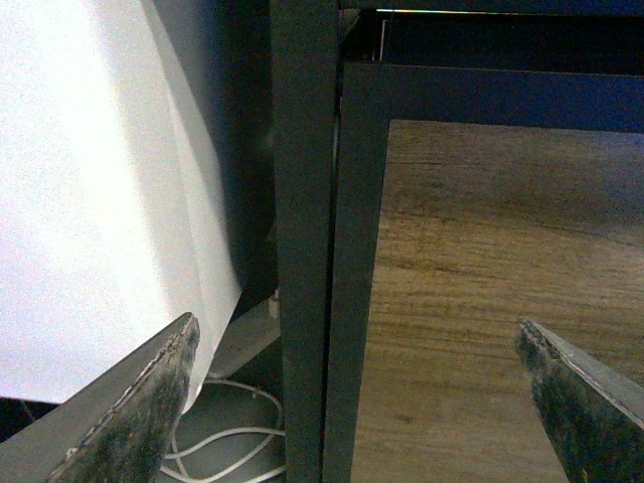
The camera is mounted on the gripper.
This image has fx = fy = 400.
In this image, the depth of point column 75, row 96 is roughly 163 millimeters.
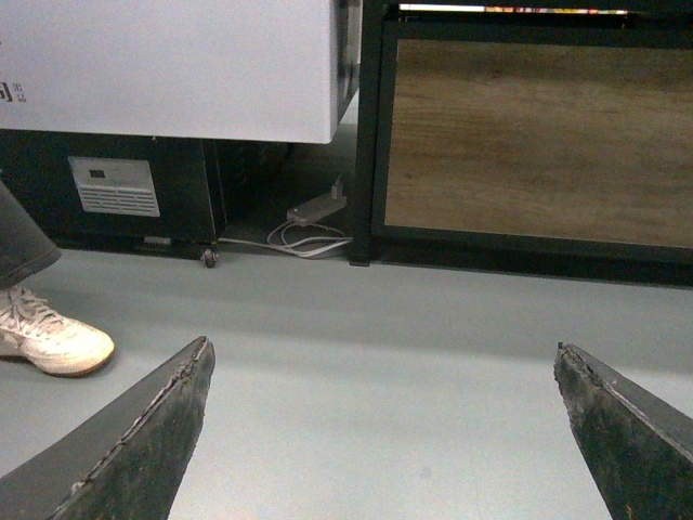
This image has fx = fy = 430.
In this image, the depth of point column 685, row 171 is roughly 880 millimeters.
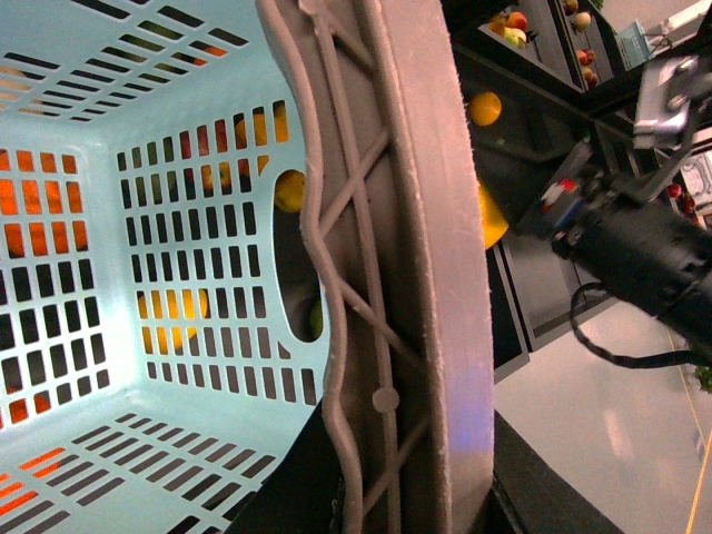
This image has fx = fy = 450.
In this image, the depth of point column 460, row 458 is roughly 64 millimeters.
